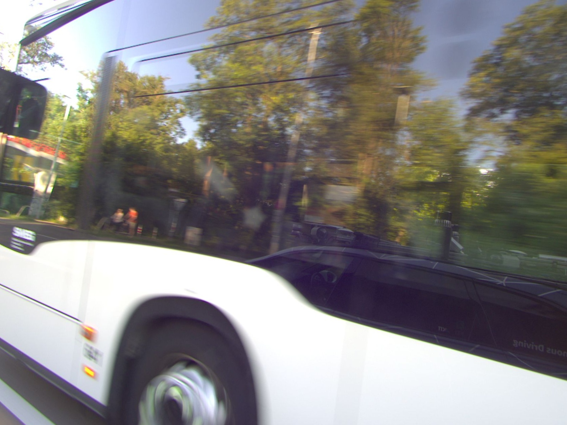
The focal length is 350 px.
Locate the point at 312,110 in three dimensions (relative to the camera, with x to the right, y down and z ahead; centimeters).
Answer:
(12, -40, 143)

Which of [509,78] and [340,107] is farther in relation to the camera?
[340,107]

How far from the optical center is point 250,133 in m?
2.39

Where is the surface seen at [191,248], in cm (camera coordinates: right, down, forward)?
(-56, 22, 217)

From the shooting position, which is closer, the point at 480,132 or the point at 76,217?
the point at 480,132

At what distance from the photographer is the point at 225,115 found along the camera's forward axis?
84.8 inches

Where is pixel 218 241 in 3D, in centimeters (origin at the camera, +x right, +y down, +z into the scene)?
(-43, 18, 232)

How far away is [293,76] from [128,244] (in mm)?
1223

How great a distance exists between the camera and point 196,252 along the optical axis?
225cm

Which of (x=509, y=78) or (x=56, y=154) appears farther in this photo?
(x=56, y=154)

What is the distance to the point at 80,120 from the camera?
108 inches

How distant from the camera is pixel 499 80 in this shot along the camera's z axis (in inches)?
43.0

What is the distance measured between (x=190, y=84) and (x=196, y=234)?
0.82 meters

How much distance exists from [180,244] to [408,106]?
4.87 feet

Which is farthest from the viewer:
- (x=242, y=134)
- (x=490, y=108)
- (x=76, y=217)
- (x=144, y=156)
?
(x=76, y=217)

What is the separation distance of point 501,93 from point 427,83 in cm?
23

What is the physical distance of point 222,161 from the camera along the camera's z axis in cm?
220

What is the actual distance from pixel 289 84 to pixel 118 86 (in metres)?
1.32

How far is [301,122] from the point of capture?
1.49 meters

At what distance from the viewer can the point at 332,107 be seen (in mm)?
1384

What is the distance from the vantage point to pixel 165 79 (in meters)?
1.95

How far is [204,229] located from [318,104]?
111 cm

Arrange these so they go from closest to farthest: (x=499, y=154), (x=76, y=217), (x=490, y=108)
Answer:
1. (x=499, y=154)
2. (x=490, y=108)
3. (x=76, y=217)
